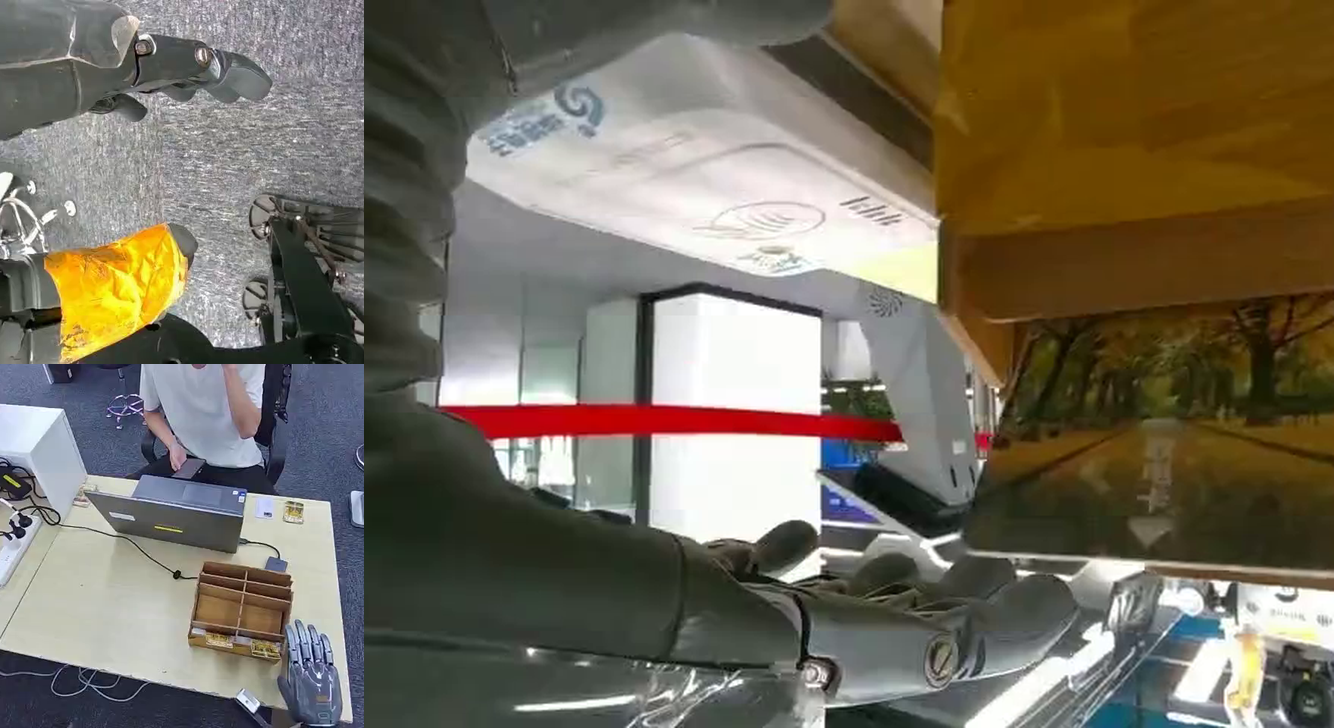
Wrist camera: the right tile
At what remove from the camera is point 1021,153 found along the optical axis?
121 mm

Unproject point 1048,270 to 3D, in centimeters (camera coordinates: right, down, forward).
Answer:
(3.6, -1.7, 11.7)

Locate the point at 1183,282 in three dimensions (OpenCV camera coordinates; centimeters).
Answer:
(5.5, -1.3, 10.5)

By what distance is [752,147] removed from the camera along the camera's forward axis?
0.472 ft

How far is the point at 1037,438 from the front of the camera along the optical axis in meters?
0.105

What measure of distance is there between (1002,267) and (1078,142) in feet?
0.085

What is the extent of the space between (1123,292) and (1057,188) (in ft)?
0.075

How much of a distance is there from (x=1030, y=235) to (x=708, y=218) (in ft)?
0.308

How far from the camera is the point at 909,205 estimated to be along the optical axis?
0.175 metres

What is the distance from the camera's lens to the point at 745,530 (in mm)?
3777

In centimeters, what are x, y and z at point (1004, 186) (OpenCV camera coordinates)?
(2.9, -3.3, 12.1)

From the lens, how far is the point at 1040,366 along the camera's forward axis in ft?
0.373

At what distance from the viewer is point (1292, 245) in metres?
0.098

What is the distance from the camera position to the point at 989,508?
10.3 cm

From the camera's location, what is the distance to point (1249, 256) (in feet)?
0.331

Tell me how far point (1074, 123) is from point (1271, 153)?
0.033m
